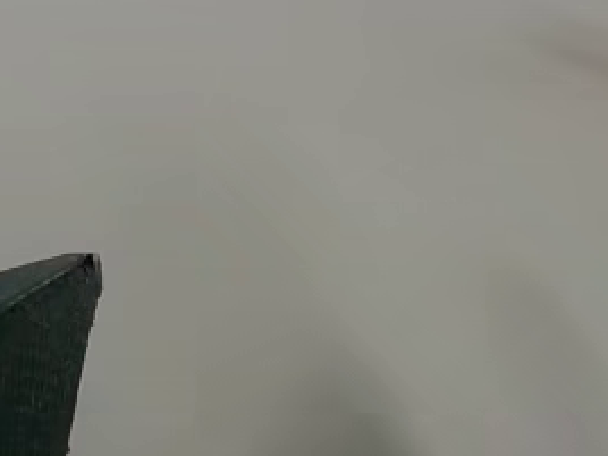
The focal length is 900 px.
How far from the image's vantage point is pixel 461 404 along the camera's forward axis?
143 mm

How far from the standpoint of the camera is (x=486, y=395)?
14.5cm

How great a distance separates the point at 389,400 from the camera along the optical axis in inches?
5.64

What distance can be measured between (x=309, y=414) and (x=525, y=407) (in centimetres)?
3.5

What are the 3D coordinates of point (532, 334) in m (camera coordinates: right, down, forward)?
(0.040, 0.019, 0.157)

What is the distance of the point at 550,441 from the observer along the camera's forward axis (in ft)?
0.453

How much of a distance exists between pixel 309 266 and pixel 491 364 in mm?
38

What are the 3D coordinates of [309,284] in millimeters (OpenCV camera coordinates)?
(1, 10, 164)

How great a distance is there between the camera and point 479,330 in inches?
6.20

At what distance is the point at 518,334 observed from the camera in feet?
0.514

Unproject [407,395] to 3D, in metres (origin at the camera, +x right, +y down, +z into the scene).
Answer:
(0.017, 0.027, 0.144)

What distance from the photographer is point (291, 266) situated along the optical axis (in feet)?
0.549

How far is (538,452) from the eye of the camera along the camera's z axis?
0.136 m

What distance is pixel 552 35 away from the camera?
0.262 metres
